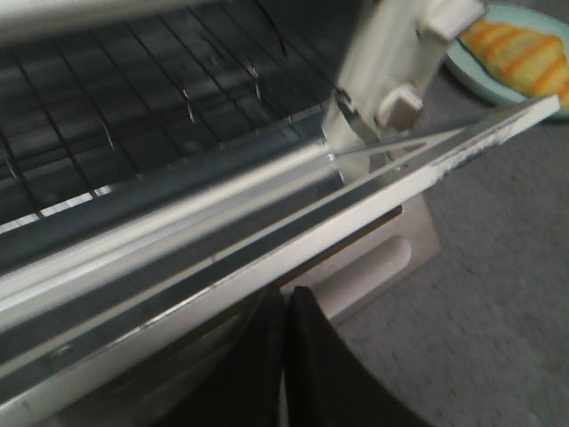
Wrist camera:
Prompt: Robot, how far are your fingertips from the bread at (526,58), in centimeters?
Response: 43.2 cm

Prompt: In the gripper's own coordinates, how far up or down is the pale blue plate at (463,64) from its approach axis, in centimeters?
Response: 4.1 cm up

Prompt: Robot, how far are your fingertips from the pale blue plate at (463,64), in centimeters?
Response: 39.2 cm

